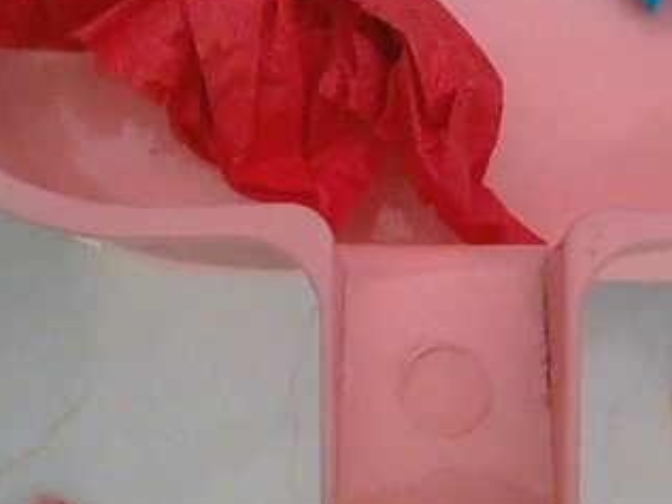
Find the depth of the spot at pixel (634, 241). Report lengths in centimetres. 7.8 centimetres
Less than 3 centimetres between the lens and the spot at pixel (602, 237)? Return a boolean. false
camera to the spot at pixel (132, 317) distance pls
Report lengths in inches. 18.1 inches
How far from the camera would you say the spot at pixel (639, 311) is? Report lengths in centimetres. 44.5 centimetres
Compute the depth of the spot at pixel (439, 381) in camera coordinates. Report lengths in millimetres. 80 millimetres
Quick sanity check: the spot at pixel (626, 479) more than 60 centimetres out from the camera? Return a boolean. false
